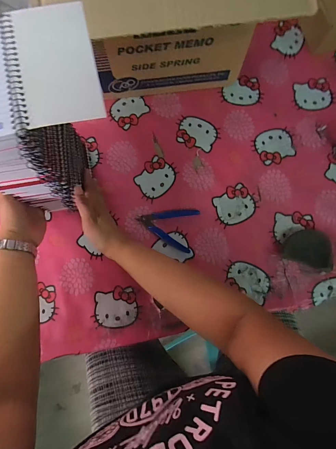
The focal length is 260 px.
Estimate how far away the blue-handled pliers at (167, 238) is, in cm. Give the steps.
Edges: (141, 215), (198, 215)
True size across the line of sight ≈ 11.4 cm
Size in pixels = 198 - 141 = 57 px
Distance = focal length * true size / size in pixels = 260 * 11.4 / 57 = 52.0 cm
